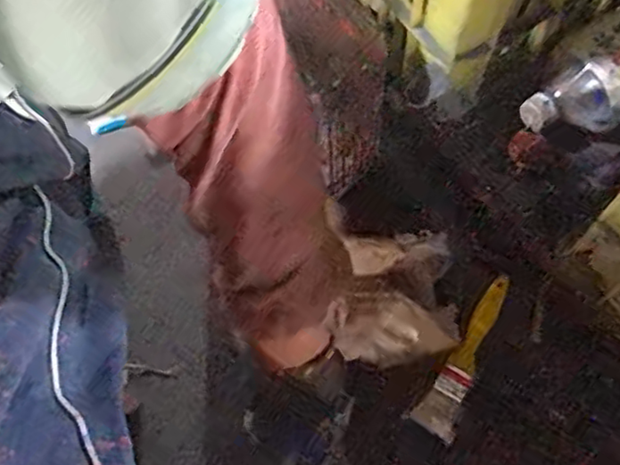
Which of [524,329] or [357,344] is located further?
[524,329]

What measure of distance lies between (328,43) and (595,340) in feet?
1.154

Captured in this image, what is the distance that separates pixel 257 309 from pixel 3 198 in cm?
16.0

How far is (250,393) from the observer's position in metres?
0.635

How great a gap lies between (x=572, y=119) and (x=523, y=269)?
0.154 meters

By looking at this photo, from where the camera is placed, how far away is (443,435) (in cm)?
62.2

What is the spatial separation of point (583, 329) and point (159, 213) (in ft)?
1.560

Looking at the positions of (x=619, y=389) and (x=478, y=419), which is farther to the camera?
(x=478, y=419)

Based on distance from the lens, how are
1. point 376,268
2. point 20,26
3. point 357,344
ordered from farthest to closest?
point 376,268 → point 357,344 → point 20,26

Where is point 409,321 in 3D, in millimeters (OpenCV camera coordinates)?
(91, 82, 586)

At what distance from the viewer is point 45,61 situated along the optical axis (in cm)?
23.1

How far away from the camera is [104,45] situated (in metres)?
0.236

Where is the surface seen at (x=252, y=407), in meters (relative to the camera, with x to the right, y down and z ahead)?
(-0.056, 0.171, 0.632)

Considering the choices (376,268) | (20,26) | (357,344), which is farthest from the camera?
(376,268)

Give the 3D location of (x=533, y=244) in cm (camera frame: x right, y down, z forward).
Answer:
(20.9, 1.2, 59.4)

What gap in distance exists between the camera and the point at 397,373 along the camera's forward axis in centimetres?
63.7

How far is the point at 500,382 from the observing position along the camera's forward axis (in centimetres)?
61.7

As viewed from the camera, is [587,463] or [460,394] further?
[460,394]

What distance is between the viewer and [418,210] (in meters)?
0.640

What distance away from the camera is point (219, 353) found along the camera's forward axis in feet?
2.108

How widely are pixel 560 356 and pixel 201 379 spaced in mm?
343

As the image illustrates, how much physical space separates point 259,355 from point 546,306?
0.282 meters

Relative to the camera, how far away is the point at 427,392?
2.081ft
